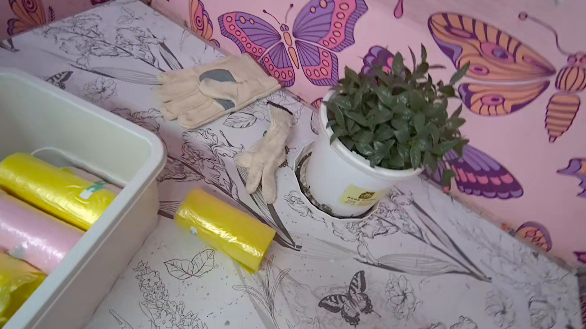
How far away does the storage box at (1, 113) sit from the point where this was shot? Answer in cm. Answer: 29.9 centimeters.
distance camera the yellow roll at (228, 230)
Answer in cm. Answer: 35.8 centimeters.
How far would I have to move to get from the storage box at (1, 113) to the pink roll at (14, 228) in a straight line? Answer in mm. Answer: 126 millimeters.
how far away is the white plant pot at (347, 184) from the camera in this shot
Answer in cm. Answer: 39.3 centimeters.
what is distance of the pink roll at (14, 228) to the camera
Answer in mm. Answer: 269 millimeters.
